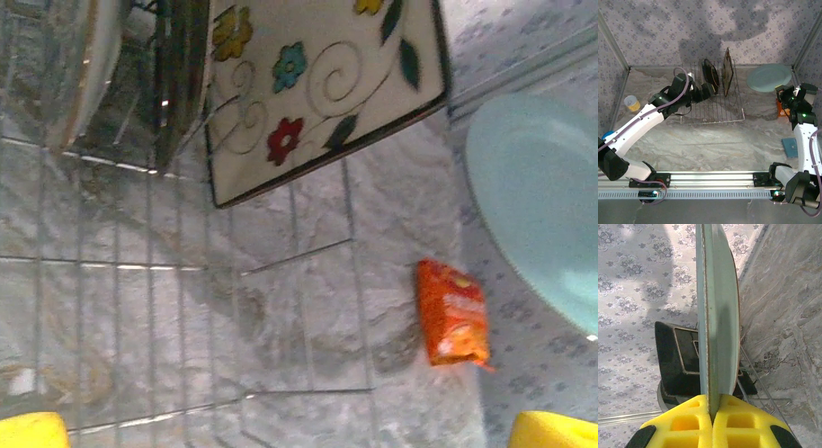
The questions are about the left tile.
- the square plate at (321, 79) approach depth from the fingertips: 10.5 inches
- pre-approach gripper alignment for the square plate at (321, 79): right 0.9 inches / up 2.4 inches
